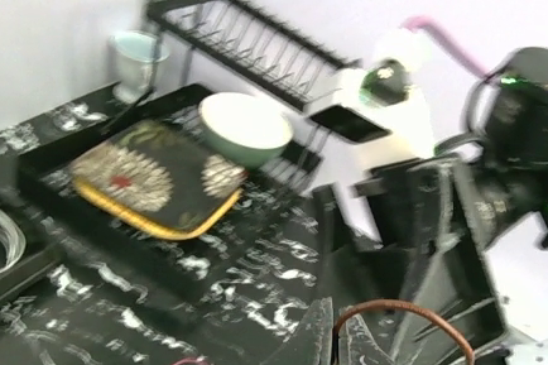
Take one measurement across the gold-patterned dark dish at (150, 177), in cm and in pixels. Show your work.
Real size ≈ 20.2 cm
Edges: (98, 146), (221, 215)
Size in the image = sqrt((221 - 98)^2 + (215 - 146)^2) = 141 px
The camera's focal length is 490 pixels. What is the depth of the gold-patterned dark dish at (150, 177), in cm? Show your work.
Distance from the camera = focal length * real size / size in the image = 490 * 20.2 / 141 = 70.2 cm
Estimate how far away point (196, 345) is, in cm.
62.0
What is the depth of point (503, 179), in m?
0.313
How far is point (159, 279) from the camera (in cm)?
64.0
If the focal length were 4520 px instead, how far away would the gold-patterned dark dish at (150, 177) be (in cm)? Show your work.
Distance from the camera = focal length * real size / size in the image = 4520 * 20.2 / 141 = 647.5 cm
